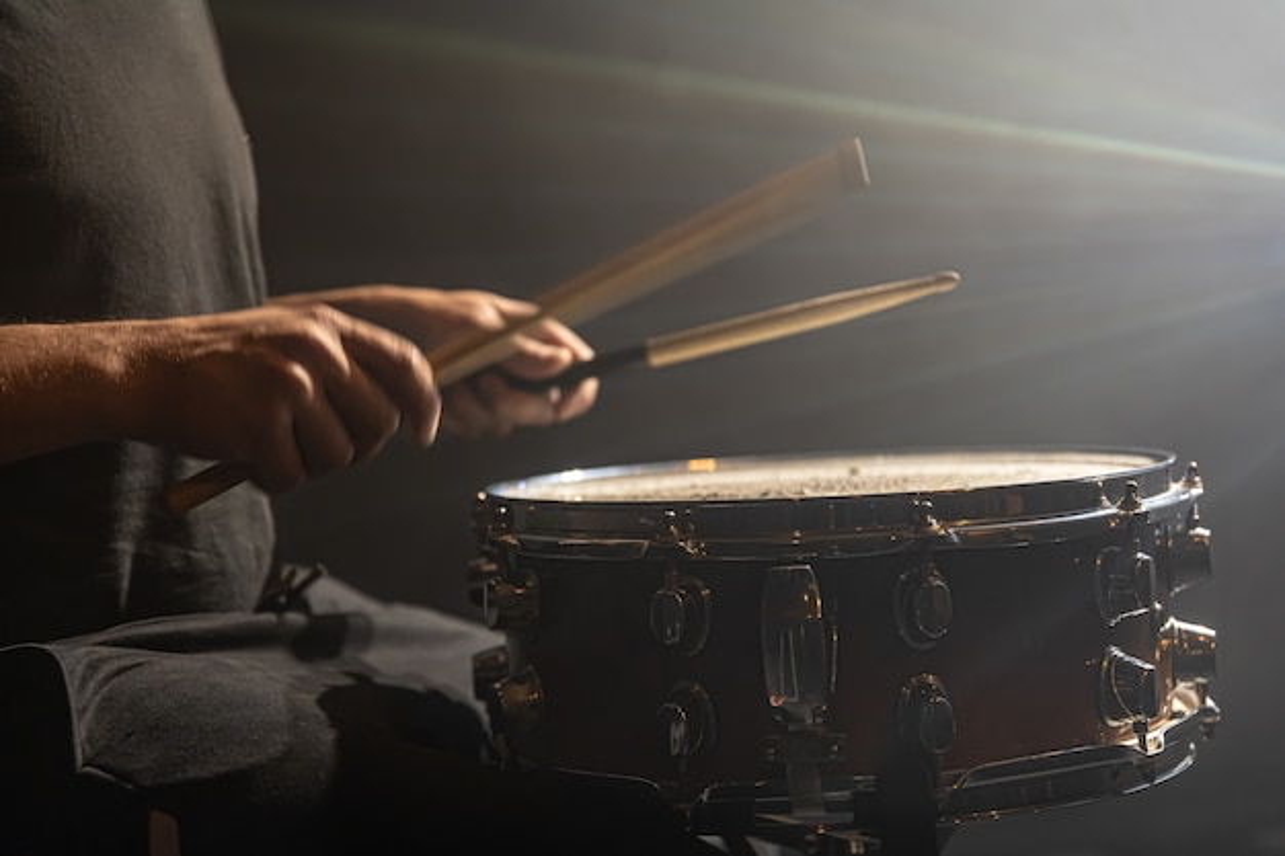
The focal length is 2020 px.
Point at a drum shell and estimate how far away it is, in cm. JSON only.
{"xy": [980, 651], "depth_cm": 101.5}
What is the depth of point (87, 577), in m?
1.129
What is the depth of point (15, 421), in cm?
102.4
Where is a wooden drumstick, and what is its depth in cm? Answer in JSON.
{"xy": [627, 280], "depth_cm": 118.3}
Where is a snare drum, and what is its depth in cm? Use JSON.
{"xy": [850, 623], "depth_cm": 100.8}
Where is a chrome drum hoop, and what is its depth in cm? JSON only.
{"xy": [832, 510], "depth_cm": 100.1}
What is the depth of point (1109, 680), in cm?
103.5
